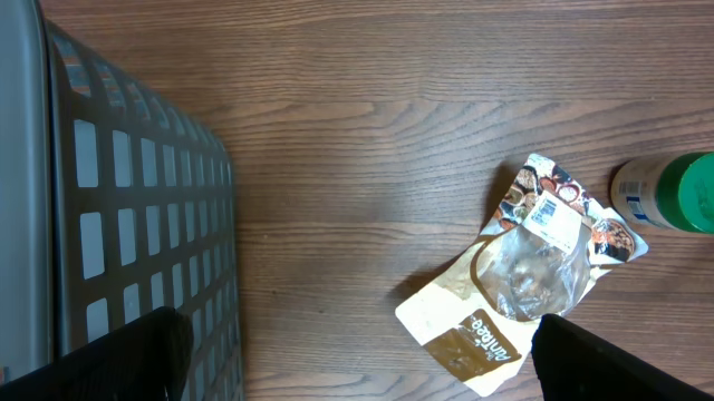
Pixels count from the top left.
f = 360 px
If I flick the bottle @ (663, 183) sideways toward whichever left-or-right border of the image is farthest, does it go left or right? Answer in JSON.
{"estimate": "left"}
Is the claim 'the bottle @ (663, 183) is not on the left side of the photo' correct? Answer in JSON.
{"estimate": "yes"}
